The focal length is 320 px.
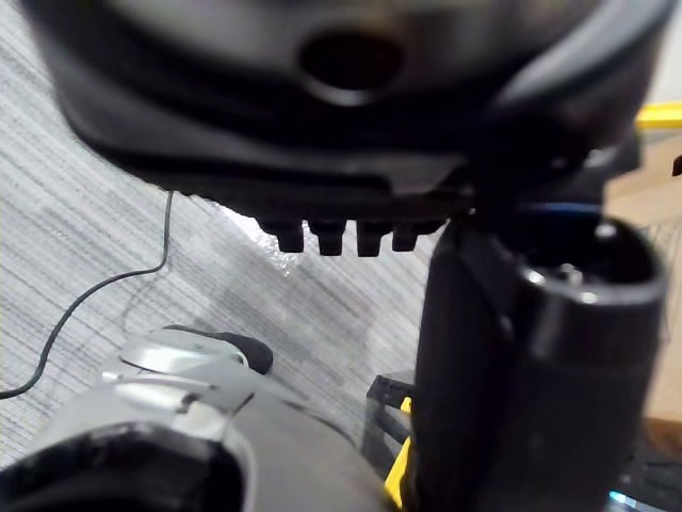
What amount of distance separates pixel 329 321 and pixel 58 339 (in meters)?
0.463

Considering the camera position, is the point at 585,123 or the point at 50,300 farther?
the point at 50,300

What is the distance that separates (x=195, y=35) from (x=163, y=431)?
0.074 metres

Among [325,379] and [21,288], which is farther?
[325,379]

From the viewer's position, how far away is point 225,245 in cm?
61.7

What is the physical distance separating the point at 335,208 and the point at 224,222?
0.613 metres

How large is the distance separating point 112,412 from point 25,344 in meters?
0.604

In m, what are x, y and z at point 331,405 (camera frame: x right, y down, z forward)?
(-0.051, 0.287, 0.690)

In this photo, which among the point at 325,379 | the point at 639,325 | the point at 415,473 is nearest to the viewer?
the point at 639,325

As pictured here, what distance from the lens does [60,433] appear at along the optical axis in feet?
0.282

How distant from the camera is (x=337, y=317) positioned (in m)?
0.714

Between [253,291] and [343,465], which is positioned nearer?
[343,465]

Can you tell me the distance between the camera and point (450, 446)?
2.37 inches

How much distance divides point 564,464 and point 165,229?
657 millimetres

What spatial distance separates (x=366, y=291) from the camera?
753 mm

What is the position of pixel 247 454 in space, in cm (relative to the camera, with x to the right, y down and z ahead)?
(-2.5, 4.2, 7.5)

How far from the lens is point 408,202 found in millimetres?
62

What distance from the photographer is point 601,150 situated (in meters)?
0.054

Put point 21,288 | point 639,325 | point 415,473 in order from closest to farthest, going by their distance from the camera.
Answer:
point 639,325 → point 415,473 → point 21,288

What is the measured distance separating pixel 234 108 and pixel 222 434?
7.3 centimetres

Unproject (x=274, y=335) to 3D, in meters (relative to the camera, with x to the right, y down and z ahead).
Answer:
(-0.164, 0.126, 0.646)

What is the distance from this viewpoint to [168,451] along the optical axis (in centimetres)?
6.5

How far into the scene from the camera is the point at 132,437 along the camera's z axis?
6.4 cm
